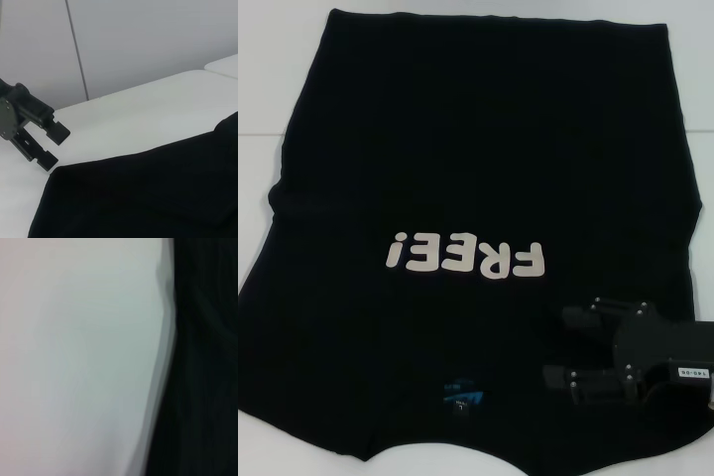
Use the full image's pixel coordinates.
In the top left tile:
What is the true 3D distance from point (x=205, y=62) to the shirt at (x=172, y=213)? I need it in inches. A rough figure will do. 21
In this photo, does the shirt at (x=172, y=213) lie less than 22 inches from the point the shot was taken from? yes
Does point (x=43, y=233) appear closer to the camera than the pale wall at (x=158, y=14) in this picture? yes
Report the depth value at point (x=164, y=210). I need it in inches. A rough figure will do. 16
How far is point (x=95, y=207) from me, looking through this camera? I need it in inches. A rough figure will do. 17
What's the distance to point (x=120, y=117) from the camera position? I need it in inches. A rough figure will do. 26
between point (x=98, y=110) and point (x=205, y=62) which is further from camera point (x=205, y=62)
